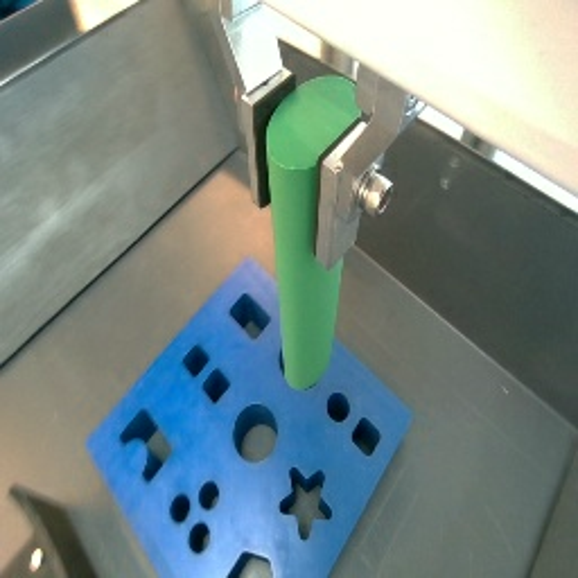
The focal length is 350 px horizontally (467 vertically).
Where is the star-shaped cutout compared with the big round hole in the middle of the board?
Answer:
The star-shaped cutout is below and to the right of the big round hole.
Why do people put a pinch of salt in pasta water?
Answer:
To season the pasta
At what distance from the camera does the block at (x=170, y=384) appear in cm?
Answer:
about 36.6 cm
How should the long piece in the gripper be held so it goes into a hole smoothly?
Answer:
Upright and lined up with the hole
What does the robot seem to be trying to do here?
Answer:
Fit a peg into a hole
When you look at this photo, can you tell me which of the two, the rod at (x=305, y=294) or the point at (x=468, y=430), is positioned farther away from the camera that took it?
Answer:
the point at (x=468, y=430)
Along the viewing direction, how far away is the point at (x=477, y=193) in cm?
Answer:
about 35.7 cm
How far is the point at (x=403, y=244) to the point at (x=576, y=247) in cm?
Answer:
about 17.2 cm
